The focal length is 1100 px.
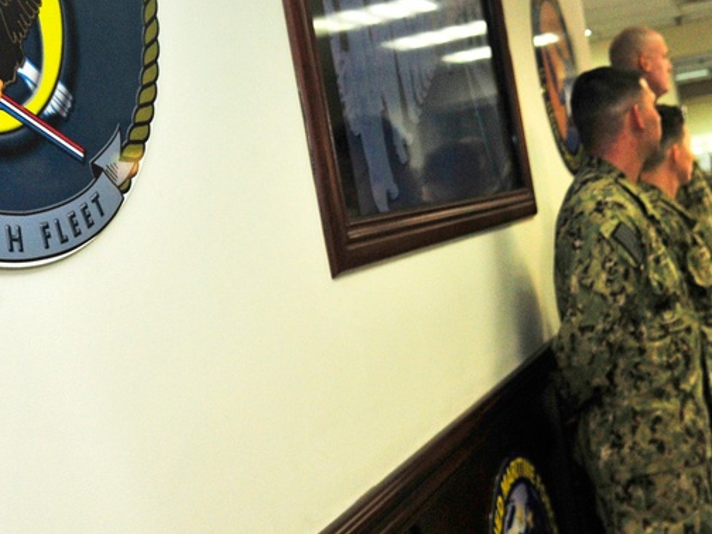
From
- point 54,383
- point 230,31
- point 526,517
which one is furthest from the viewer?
point 526,517

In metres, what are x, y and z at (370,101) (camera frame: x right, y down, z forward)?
(0.03, -0.33, 2.19)

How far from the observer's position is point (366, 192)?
206 cm

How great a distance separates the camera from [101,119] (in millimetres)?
1288

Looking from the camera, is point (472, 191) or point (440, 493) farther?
point (472, 191)

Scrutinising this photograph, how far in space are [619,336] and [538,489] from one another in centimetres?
51

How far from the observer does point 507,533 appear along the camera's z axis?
241cm

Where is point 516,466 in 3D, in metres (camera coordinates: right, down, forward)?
(0.37, 0.46, 2.54)

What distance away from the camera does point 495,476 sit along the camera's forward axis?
7.85ft

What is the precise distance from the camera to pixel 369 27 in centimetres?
225

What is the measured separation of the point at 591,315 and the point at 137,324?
1308mm

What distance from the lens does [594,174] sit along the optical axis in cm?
263

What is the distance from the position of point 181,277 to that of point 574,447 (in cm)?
183

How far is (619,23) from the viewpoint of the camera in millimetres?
8621

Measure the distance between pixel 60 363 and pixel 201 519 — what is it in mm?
305

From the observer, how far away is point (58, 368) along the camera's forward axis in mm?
1170

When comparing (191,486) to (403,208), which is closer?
(191,486)

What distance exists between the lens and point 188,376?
139 centimetres

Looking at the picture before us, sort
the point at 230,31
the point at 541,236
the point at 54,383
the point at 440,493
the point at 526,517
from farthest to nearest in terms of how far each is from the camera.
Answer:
the point at 541,236 → the point at 526,517 → the point at 440,493 → the point at 230,31 → the point at 54,383

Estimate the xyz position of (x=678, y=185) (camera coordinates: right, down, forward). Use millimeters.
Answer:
(1044, -261, 3469)

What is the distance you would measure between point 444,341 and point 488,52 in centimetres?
118

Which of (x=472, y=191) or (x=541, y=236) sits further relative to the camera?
(x=541, y=236)

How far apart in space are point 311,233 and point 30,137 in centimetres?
71
